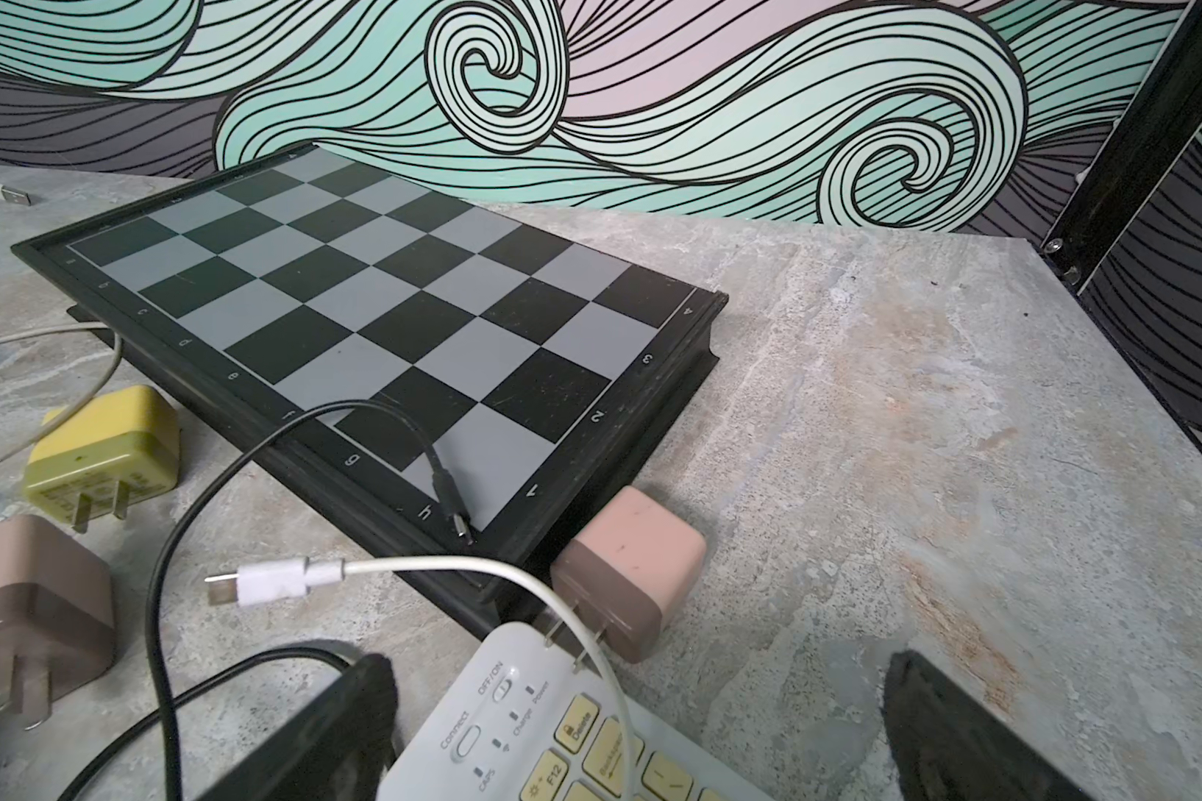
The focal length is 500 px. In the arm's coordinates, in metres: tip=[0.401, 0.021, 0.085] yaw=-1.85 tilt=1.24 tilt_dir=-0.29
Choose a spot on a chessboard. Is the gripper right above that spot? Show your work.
Chessboard: pixel (295, 285)
Where the gripper would land: (628, 770)
Offset right in the image ≈ -0.174 m
Offset up in the image ≈ 0.187 m
Image right, in the arm's axes = (cos(yaw), sin(yaw)) = (cos(-1.85), sin(-1.85)) = (-0.276, -0.961)
Image up, in the arm's axes = (-sin(yaw), cos(yaw)) = (0.961, -0.276)
Move = offset right × image right + offset up × image up = -0.174 × (-0.276, -0.961) + 0.187 × (0.961, -0.276) = (0.228, 0.116) m
New position = tip + move = (0.401, 0.021) + (0.228, 0.116) = (0.629, 0.137) m
Distance to move = √(0.228² + 0.116²) = 0.256 m
Lined up (within 0.02 m)? 0.256 ≥ 0.02, so no
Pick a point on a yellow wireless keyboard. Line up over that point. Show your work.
Yellow wireless keyboard: pixel (506, 772)
Where the gripper would land: (628, 770)
Offset right in the image ≈ -0.037 m
Offset up in the image ≈ 0.000 m
Image right, in the arm's axes = (cos(yaw), sin(yaw)) = (cos(-1.85), sin(-1.85)) = (-0.276, -0.961)
Image up, in the arm's axes = (-sin(yaw), cos(yaw)) = (0.961, -0.276)
Move = offset right × image right + offset up × image up = -0.037 × (-0.276, -0.961) + 0.000 × (0.961, -0.276) = (0.010, 0.036) m
New position = tip + move = (0.401, 0.021) + (0.010, 0.036) = (0.411, 0.057) m
Distance to move = √(0.010² + 0.036²) = 0.037 m
Lined up before the move (within 0.02 m)? 0.037 ≥ 0.02, so no
